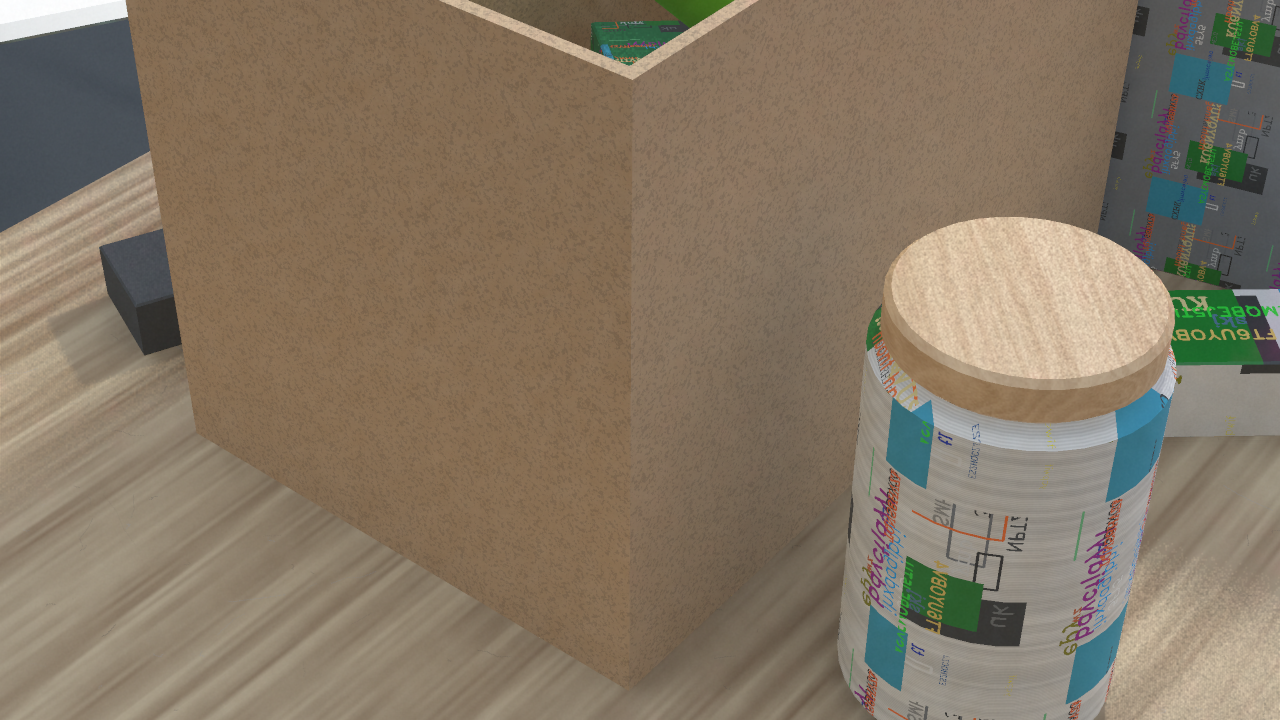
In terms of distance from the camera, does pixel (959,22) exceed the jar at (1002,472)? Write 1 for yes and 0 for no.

1

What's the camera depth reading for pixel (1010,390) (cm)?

53.3

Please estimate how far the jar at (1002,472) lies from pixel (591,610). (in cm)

15.0

